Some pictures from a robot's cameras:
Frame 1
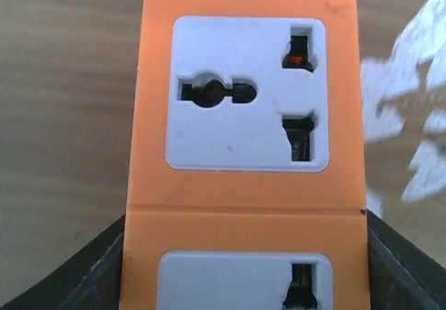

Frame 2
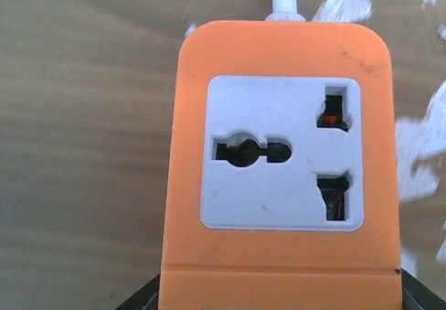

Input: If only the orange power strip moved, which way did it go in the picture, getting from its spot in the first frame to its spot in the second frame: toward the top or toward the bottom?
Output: toward the bottom
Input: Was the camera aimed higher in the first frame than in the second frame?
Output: no
